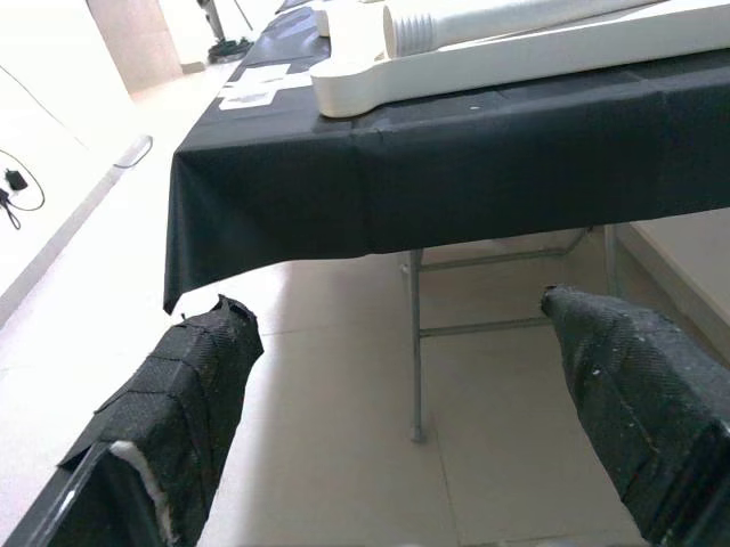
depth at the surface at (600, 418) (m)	0.081
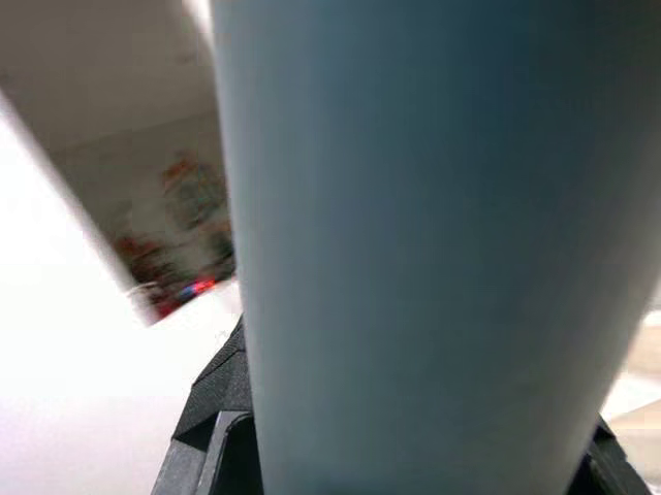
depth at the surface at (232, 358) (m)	0.082
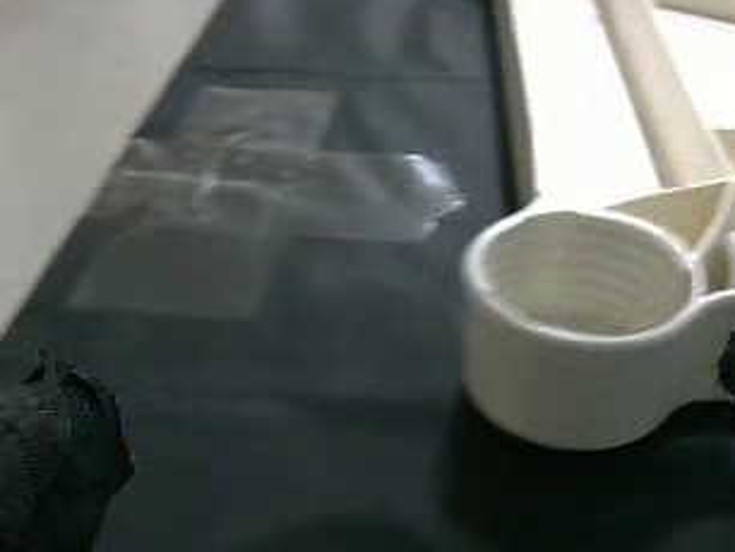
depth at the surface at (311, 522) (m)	0.179
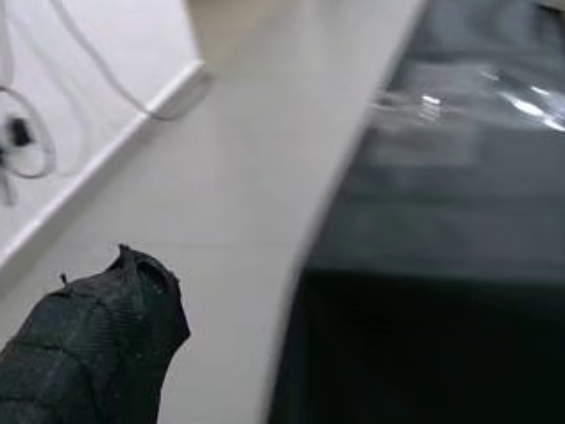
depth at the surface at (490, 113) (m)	0.412
